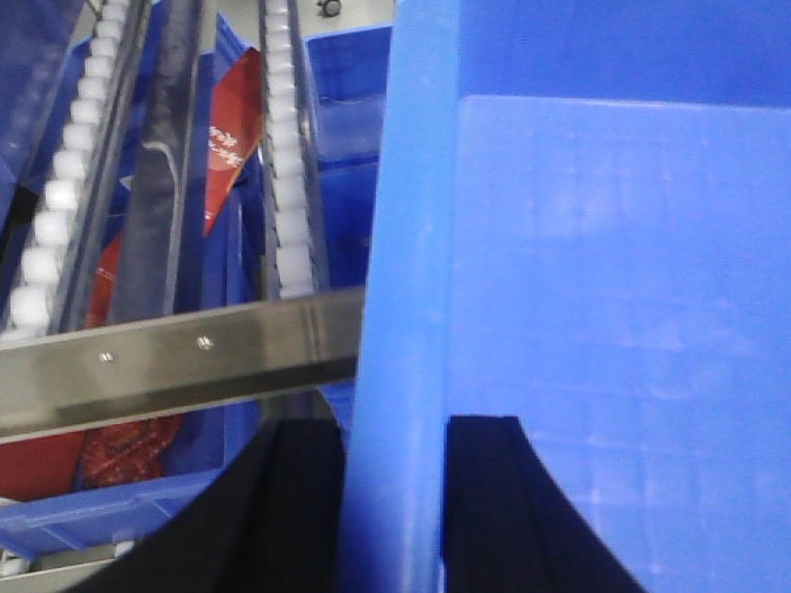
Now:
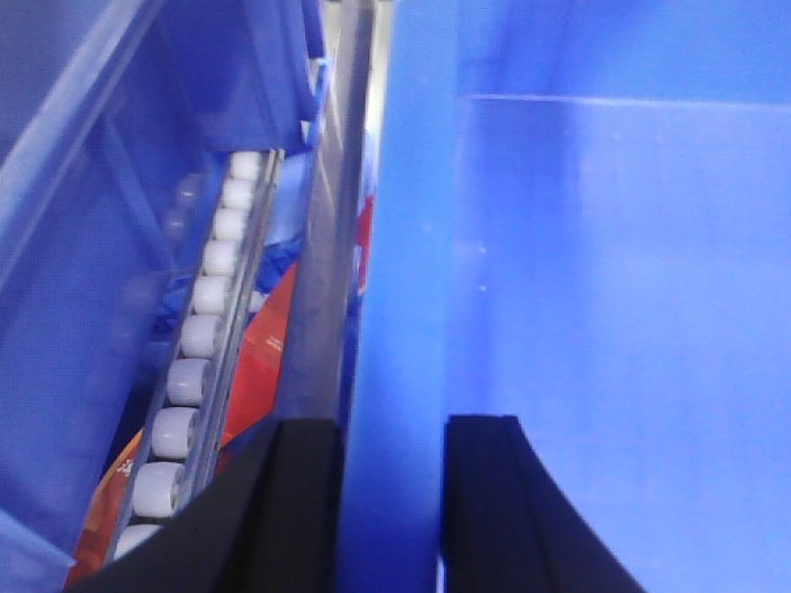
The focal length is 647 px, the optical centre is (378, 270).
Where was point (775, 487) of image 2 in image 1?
[779, 478]
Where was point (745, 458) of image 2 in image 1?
[749, 450]
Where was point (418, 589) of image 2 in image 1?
moved
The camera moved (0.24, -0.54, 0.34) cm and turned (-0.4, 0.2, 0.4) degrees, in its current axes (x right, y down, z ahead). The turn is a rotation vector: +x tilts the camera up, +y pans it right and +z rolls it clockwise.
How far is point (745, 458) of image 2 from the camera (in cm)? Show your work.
Match in image 1: (749, 450)
Lens distortion: small
Corrected for the turn = (749, 450) rotated by (0.4, -0.2, -0.4) degrees = (747, 442)
Parallax in y = 442 - 458 = -16 px
Pixels from centre = 442 - 270 = 172 px
Depth = (focal length * move down - pixels from centre * move ahead) / parallax = (647 * (-0.54) - 172 * 0.34) / (-16) = (-349.38 - 58.48) / (-16) = -407.86 / (-16) = 25.5 cm
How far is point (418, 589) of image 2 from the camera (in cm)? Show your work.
Match in image 1: it moved, so can't triangulate
Estimated depth ≈ 9.6 cm
